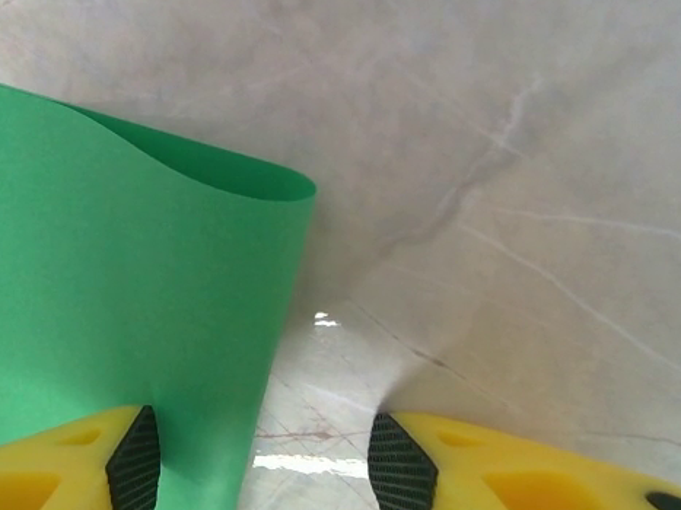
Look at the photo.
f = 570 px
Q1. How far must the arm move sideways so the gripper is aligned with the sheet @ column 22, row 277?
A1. 4.1 cm to the left

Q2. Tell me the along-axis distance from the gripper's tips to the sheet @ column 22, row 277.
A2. 1.2 cm

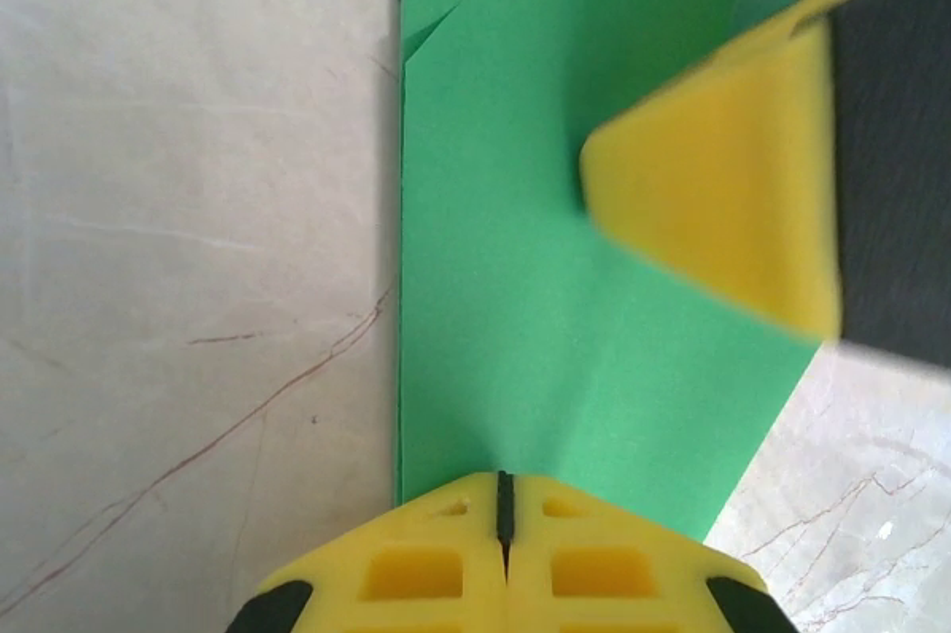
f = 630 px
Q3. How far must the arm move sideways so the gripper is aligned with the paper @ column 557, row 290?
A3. 0.8 cm to the right

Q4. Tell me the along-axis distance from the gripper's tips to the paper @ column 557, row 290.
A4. 1.7 cm

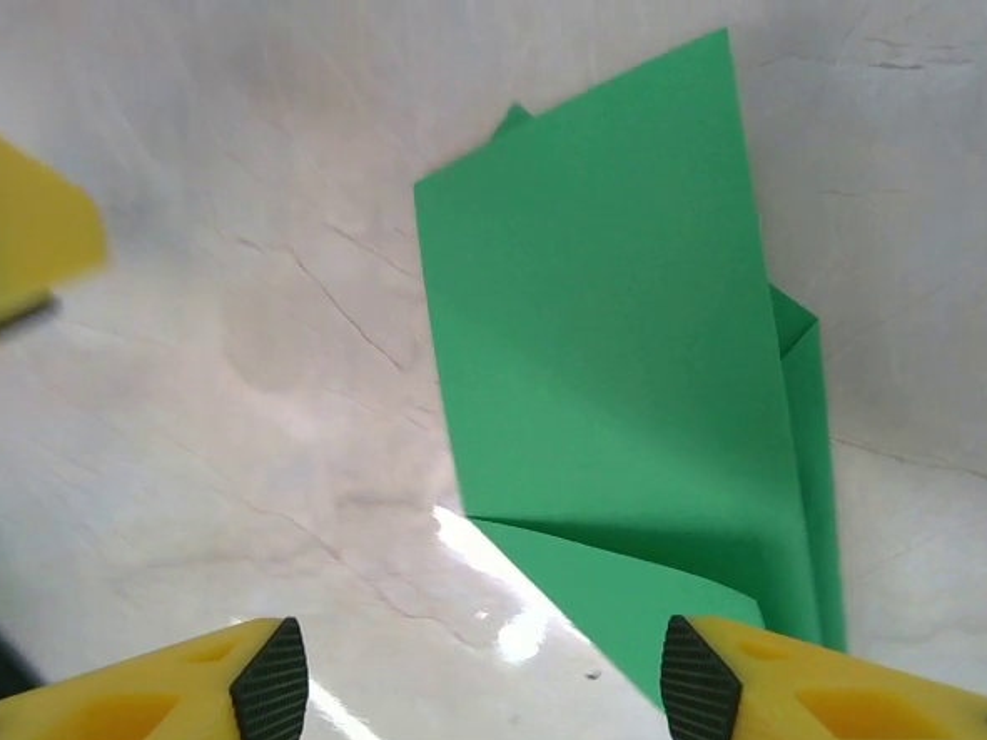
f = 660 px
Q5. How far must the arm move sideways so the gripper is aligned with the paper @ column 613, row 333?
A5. 3.2 cm to the right

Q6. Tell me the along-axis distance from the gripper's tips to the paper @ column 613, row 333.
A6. 8.2 cm

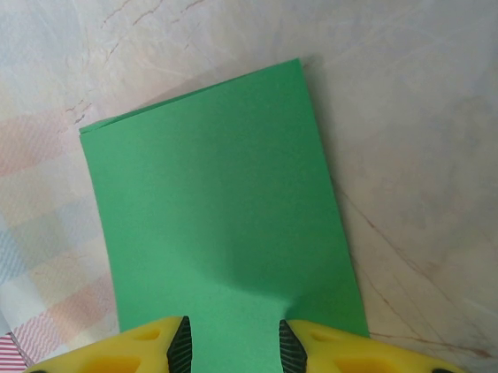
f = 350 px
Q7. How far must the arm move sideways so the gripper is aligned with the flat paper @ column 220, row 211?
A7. 0.5 cm to the left

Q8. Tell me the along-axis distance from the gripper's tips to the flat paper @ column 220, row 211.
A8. 0.9 cm

